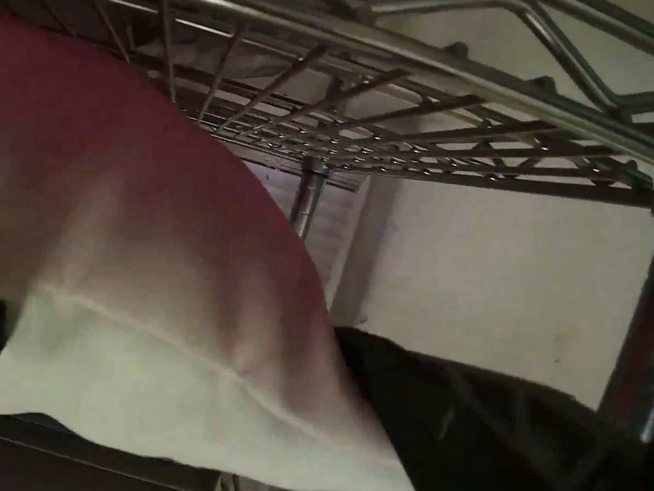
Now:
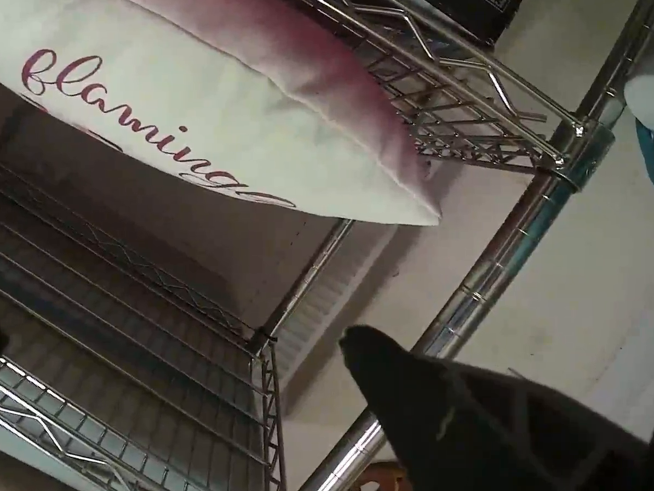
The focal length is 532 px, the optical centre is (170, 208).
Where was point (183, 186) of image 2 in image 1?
hidden
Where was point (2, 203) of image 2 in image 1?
out of view
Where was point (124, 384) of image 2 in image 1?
out of view
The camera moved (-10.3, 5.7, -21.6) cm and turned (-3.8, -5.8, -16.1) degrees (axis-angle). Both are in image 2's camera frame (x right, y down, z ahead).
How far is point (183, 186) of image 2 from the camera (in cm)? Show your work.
In image 1: hidden, so can't triangulate
Estimated depth ≈ 93.4 cm
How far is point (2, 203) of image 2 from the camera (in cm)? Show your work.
In image 1: out of view, so can't triangulate
Estimated depth ≈ 75.9 cm
